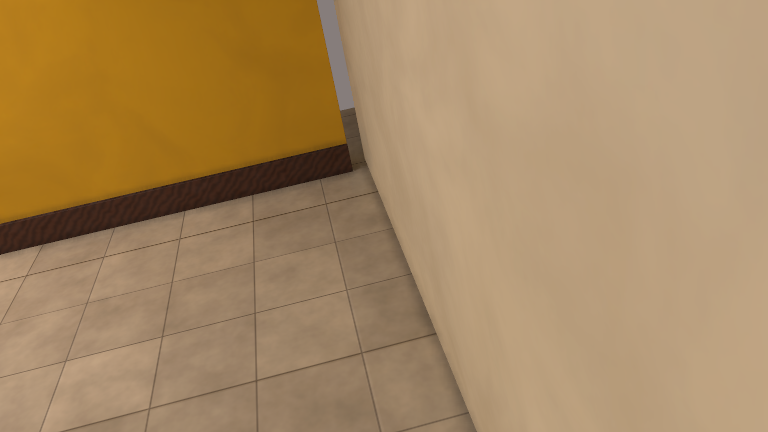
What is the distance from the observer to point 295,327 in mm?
1860

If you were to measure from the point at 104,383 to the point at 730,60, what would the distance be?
1.870 metres

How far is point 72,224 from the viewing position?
256.4cm

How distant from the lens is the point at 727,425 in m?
0.388

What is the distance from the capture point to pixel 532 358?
31.63 inches

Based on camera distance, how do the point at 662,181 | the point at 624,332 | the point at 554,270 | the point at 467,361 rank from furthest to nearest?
1. the point at 467,361
2. the point at 554,270
3. the point at 624,332
4. the point at 662,181

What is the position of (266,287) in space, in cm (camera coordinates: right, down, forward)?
(-39.7, 24.2, 206.1)

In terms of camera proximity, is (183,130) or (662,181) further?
(183,130)

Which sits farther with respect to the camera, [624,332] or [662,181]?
[624,332]

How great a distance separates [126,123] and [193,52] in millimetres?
400

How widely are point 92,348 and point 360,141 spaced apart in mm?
1525

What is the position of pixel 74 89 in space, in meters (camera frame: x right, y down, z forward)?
(-1.180, -0.482, 2.322)

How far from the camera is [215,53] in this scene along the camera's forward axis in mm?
2358

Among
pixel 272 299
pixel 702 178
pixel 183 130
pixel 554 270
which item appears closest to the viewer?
pixel 702 178

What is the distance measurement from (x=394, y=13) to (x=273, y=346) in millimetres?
1054

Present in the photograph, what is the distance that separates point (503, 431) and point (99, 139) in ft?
6.612

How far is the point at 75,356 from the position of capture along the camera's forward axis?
1912mm

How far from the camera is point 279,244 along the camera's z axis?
7.480ft

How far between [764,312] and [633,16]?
0.628 ft

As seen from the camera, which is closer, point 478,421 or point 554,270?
point 554,270

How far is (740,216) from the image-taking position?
32.8 centimetres

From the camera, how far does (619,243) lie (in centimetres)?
47.6

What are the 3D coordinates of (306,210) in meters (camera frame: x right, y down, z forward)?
(-0.314, -0.022, 2.467)
